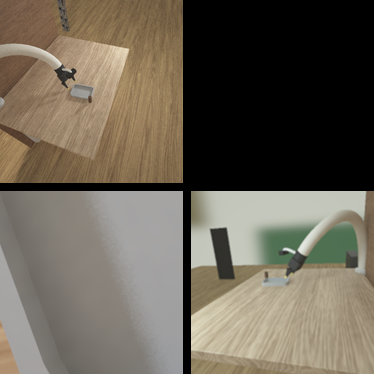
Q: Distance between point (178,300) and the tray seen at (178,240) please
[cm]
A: 1.6 centimetres.
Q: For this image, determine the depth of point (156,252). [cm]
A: 15.7 centimetres.
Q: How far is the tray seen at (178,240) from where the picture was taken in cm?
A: 15.6 centimetres.
